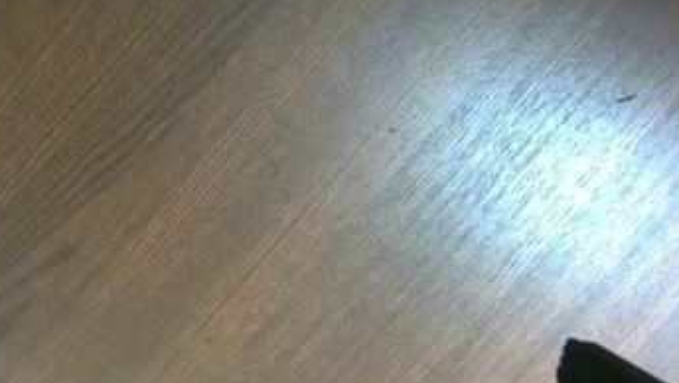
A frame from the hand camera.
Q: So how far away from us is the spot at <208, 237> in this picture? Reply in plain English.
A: Roughly 12.0 in.
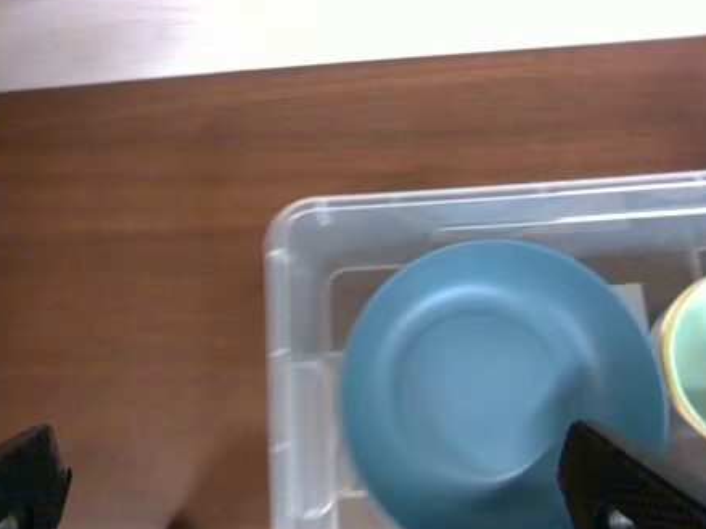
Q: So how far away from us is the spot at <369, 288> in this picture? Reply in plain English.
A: Roughly 16.6 in.
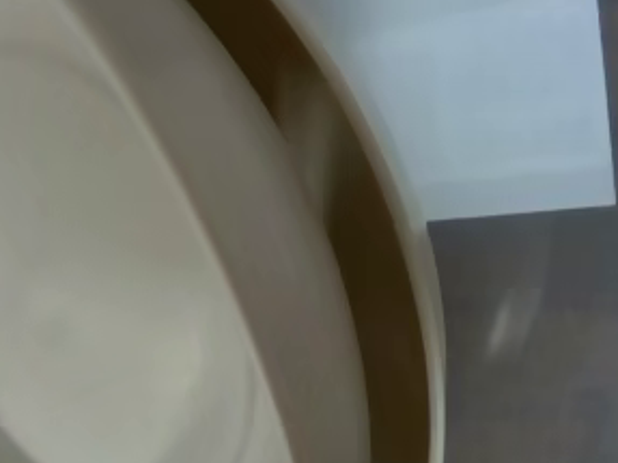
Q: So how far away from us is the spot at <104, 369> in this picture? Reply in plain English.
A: Roughly 6.0 in.
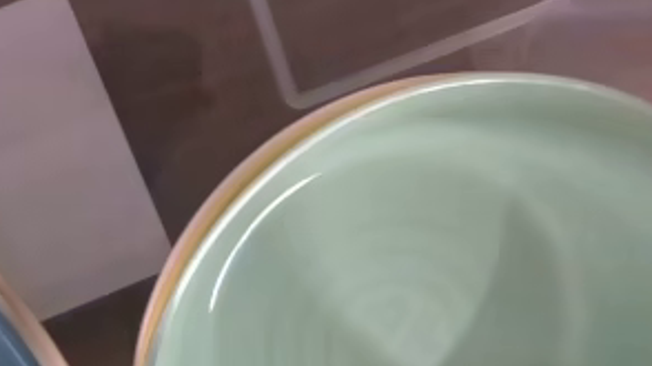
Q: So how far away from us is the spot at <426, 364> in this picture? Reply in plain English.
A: Roughly 6.7 in.
